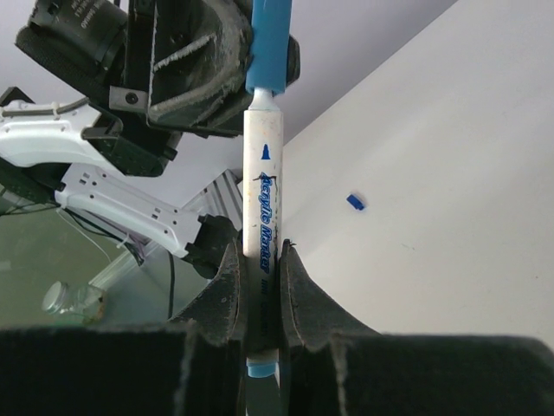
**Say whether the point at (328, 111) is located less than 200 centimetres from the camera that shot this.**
yep

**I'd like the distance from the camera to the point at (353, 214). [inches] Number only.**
23.9

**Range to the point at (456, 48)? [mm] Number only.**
674

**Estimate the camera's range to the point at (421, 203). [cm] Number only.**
54.4

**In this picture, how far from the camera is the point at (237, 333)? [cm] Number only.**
7.0

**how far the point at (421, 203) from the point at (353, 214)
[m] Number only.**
0.108

